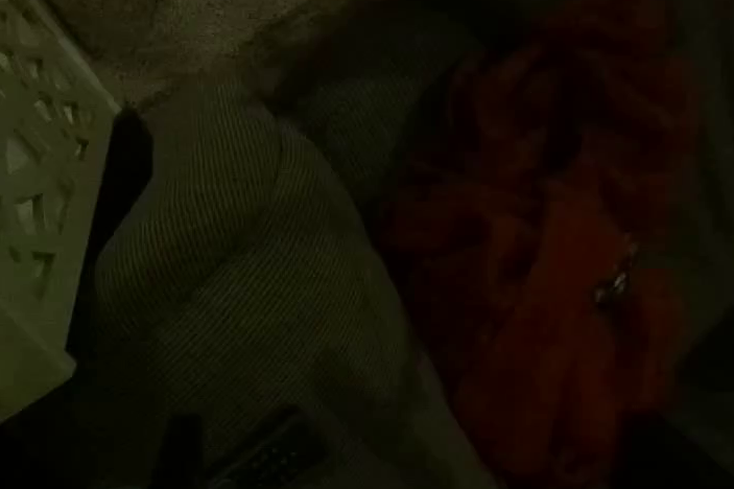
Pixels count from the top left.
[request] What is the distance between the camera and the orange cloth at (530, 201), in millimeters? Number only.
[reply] 751
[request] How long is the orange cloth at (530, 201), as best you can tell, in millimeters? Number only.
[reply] 463
